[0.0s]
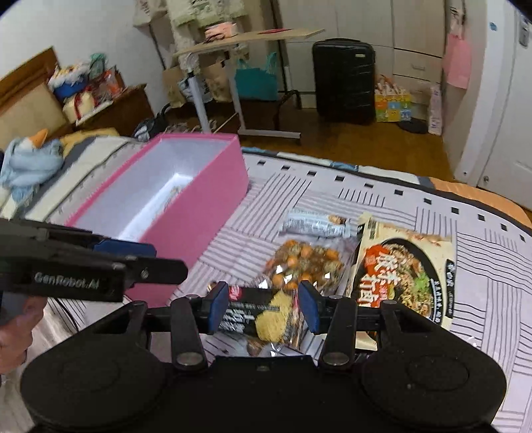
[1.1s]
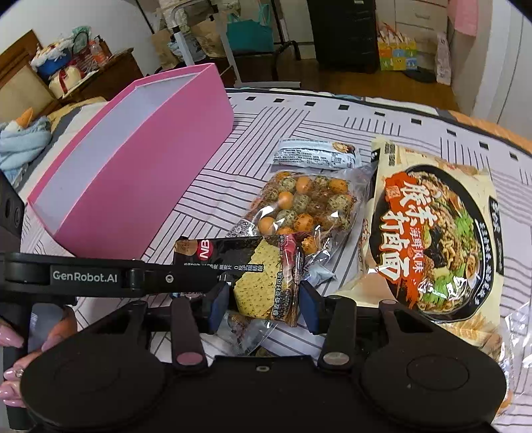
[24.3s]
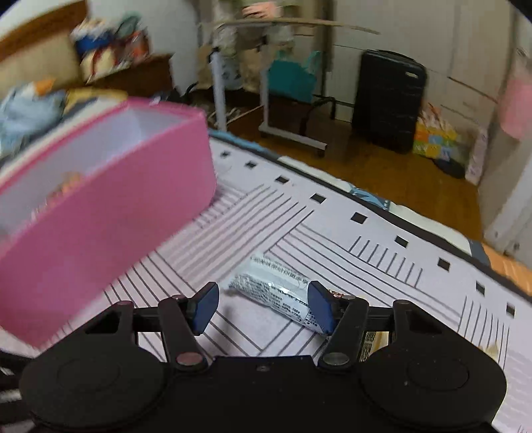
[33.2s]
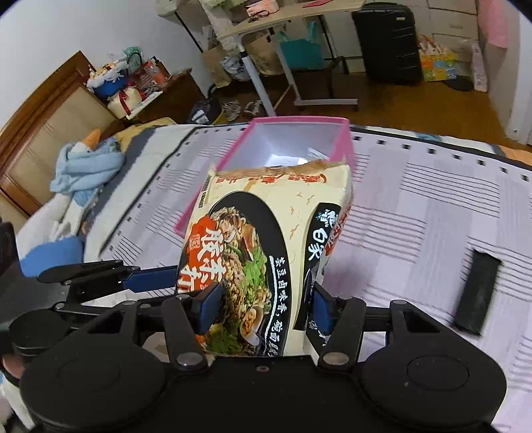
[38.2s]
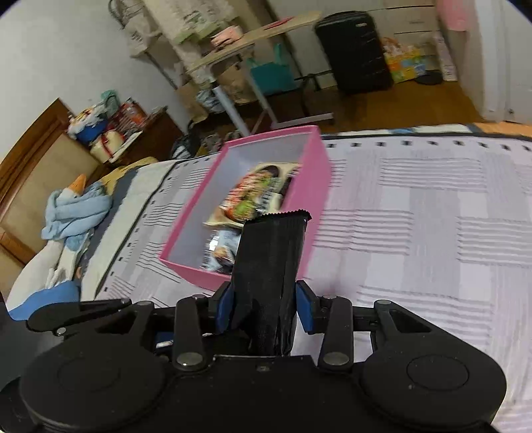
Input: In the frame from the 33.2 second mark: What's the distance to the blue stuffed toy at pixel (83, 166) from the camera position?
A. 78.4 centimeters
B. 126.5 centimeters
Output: A. 78.4 centimeters
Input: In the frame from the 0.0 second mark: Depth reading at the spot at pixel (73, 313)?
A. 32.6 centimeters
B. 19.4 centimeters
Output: A. 32.6 centimeters
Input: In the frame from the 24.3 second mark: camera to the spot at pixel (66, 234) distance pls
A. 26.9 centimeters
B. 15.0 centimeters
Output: B. 15.0 centimeters
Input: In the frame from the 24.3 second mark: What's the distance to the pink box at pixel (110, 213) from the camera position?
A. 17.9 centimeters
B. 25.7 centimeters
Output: A. 17.9 centimeters
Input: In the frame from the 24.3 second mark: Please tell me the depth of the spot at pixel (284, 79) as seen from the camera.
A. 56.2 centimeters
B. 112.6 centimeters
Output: B. 112.6 centimeters
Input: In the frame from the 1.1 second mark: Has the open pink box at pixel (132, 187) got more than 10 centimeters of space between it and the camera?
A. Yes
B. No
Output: A. Yes
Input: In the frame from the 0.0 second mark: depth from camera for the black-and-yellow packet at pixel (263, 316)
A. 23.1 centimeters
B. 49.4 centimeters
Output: A. 23.1 centimeters
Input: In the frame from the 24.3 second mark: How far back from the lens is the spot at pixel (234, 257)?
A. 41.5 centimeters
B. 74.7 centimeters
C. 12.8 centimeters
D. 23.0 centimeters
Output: D. 23.0 centimeters
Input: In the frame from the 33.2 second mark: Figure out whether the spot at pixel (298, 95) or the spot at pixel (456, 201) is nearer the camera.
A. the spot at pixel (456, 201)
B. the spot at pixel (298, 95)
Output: A. the spot at pixel (456, 201)
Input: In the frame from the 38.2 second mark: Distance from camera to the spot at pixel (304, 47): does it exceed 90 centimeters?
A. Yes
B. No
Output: A. Yes
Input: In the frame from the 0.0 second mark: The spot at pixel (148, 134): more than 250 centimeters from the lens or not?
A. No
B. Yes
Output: A. No
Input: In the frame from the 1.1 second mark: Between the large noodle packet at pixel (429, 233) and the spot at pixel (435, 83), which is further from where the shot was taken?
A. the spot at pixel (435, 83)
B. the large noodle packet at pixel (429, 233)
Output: A. the spot at pixel (435, 83)
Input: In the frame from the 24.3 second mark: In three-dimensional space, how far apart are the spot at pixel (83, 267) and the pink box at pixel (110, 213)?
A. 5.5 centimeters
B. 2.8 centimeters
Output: A. 5.5 centimeters
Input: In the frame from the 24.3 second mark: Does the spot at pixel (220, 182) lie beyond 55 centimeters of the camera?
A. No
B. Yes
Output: A. No
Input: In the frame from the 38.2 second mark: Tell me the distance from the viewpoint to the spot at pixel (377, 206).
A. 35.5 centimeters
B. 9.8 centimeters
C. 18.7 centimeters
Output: A. 35.5 centimeters
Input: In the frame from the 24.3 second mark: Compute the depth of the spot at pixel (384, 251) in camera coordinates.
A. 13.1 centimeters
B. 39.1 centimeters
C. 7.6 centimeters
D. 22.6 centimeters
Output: D. 22.6 centimeters
